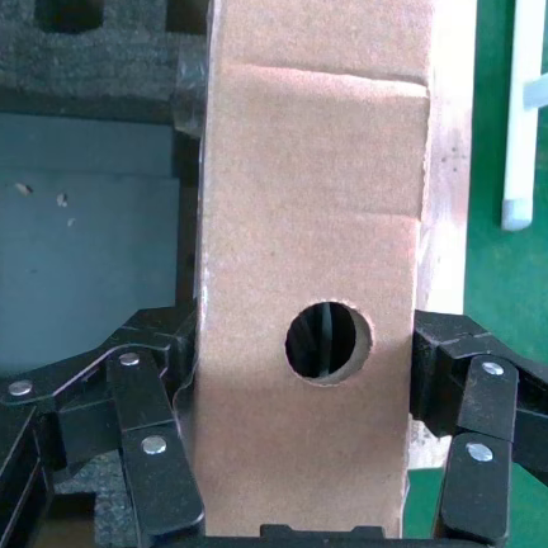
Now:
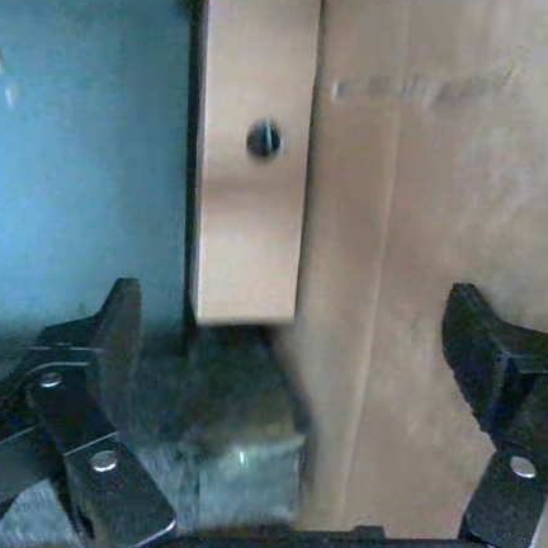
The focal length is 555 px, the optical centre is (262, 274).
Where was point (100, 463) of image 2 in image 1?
on the gripper
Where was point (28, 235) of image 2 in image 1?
[74, 309]
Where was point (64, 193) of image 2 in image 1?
[98, 282]
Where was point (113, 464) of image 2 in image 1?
on the gripper
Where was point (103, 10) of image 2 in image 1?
[129, 174]
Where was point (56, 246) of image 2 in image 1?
[91, 317]
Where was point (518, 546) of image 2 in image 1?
on the gripper
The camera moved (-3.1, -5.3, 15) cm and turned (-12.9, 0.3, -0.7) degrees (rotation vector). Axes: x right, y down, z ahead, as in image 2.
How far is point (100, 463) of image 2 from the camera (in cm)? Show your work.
Same point in image 1: it moves with the camera, so can't triangulate
Depth ≈ 8.5 cm
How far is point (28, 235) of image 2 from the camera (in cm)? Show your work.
Same point in image 1: (74, 309)
Lens distortion: small
With the camera's turn undone = (74, 309) rotated by (12.9, -0.3, 0.7) degrees = (69, 181)
Shift in y = 181 - 235 = -54 px
Pixels from centre = 181 - 274 = -93 px
Depth = (focal length * move down - pixels from centre * move ahead) / shift = (555 * (-5.3) - (-93) * 15) / (-54) = (-2941.5 - (-1395)) / (-54) = -1546.5 / (-54) = 28.6 cm
